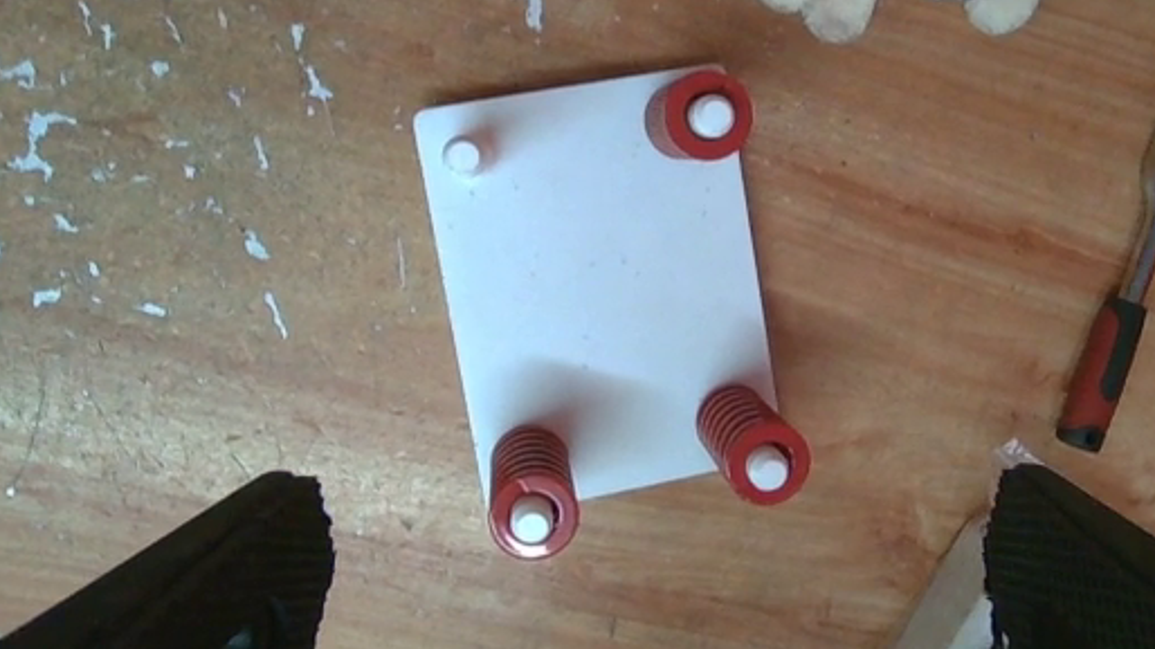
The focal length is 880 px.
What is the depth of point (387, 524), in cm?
34.7
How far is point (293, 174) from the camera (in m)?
0.333
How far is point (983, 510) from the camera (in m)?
0.381
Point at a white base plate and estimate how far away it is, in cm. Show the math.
Pixel: (596, 257)
Edge pixels: (567, 88), (634, 489)
Size in the image = √((634 - 567)² + (489 - 88)²) = 407 px
Real size ≈ 15.9 cm
Depth = focal length · real size / size in the image = 880 · 15.9 / 407 = 34.4 cm
